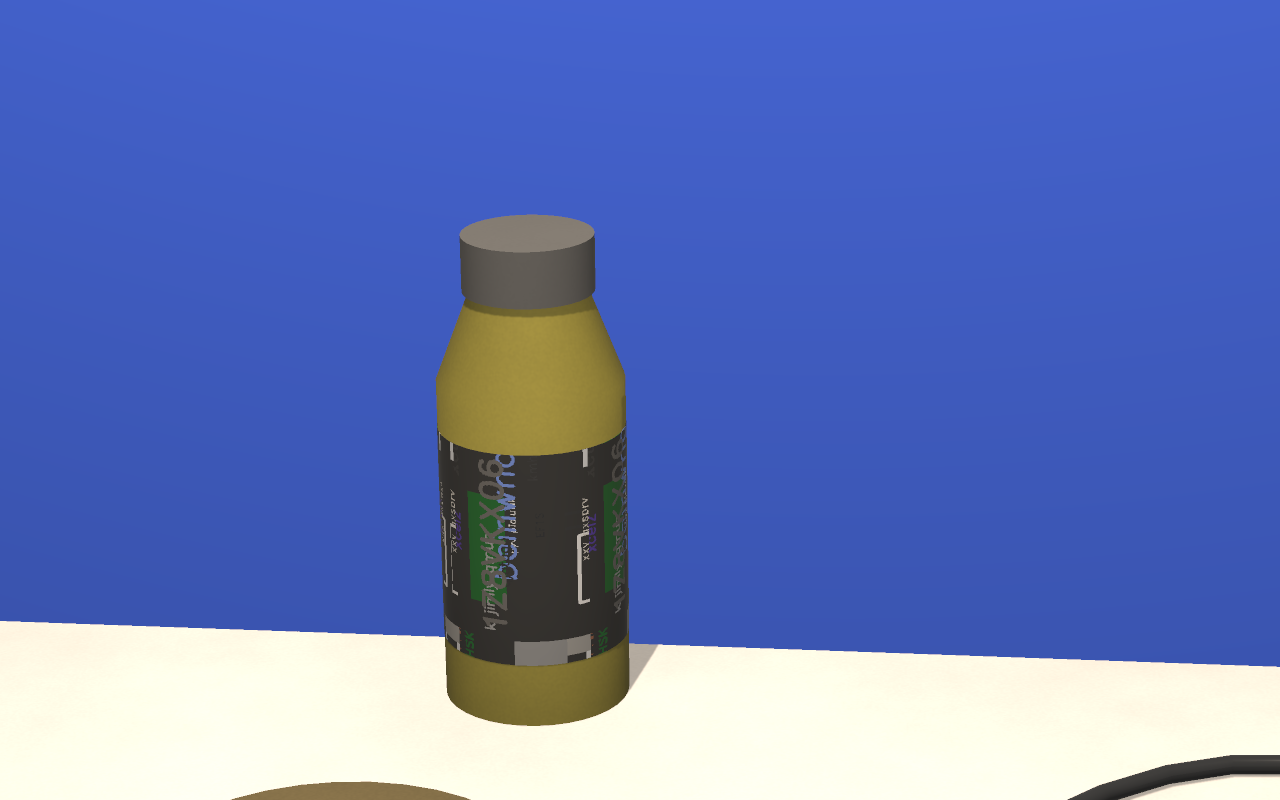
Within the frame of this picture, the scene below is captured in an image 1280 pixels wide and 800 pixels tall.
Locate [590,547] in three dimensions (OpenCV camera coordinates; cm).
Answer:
(-1.1, 3.3, 66.8)

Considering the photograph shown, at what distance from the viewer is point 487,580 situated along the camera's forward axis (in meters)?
0.669

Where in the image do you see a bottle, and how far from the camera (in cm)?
[533,481], 65.8 cm

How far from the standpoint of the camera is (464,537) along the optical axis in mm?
669

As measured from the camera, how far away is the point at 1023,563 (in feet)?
3.221

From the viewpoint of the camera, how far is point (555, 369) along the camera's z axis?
2.145ft

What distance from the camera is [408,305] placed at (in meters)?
0.976

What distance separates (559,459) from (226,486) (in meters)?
0.368

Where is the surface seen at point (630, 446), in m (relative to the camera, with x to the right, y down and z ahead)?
(-0.003, 0.015, 0.984)

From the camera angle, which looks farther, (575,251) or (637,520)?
(637,520)

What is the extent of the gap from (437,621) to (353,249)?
133mm

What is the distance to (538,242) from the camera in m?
0.654

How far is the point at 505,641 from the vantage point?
672 mm

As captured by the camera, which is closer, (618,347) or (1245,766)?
(1245,766)

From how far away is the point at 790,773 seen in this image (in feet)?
2.146

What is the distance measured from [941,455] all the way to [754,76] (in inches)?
5.50
